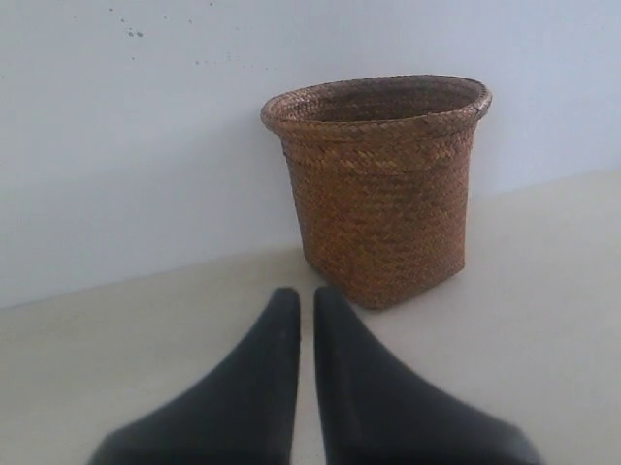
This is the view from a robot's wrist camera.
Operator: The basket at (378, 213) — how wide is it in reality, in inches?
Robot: Around 8.0 inches.
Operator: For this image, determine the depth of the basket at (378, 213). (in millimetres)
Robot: Around 481 millimetres.
